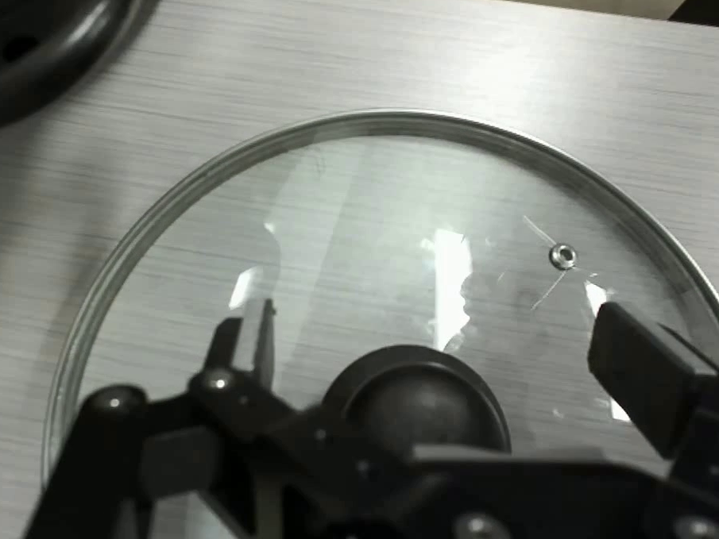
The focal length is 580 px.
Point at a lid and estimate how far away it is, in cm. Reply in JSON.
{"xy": [424, 232], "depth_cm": 23.5}
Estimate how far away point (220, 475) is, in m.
0.115
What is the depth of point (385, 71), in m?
0.255
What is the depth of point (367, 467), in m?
0.085
